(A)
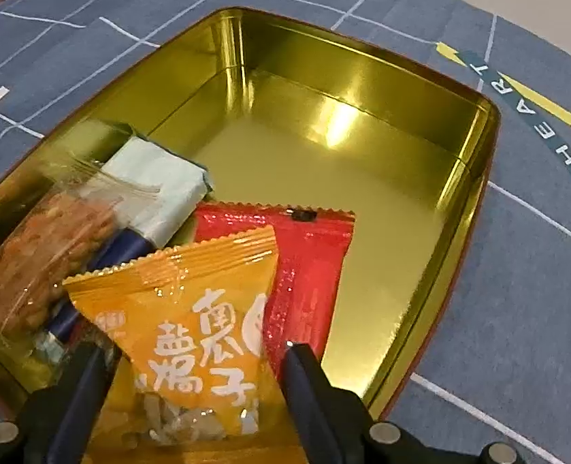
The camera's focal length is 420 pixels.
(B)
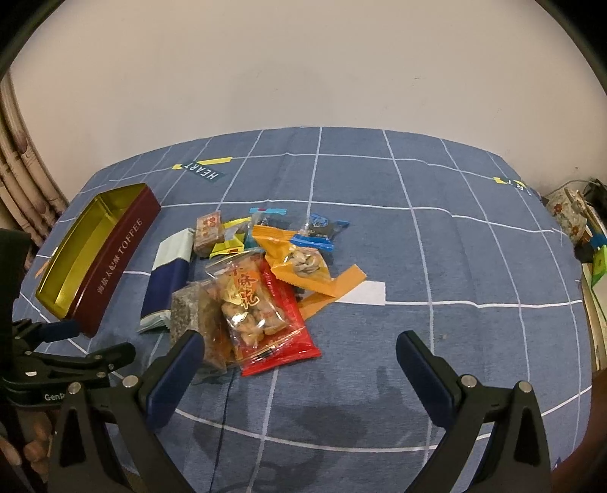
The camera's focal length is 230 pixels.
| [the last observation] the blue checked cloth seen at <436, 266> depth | 21.0 cm |
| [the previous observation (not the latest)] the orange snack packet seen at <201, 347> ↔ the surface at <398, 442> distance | 5.7 cm |
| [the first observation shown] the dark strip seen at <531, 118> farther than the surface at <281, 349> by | 13.7 cm |
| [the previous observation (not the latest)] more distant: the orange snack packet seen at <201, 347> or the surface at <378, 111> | the surface at <378, 111> |
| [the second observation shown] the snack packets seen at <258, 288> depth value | 17.6 cm |
